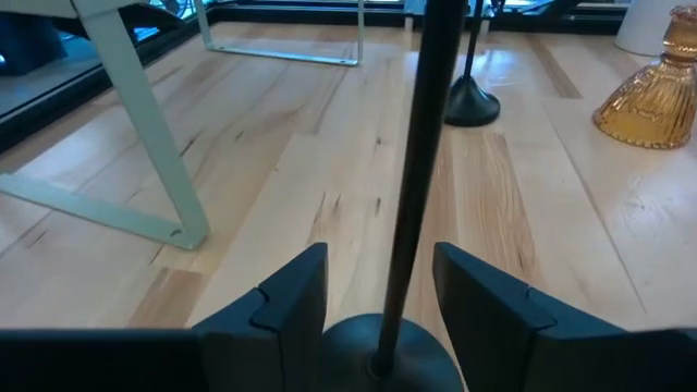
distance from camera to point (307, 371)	8 centimeters
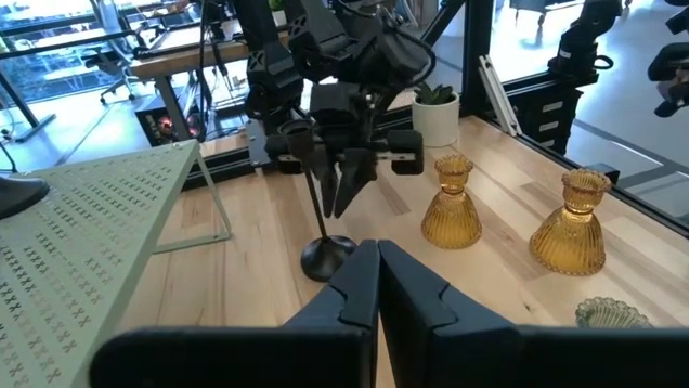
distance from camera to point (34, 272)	26 centimeters
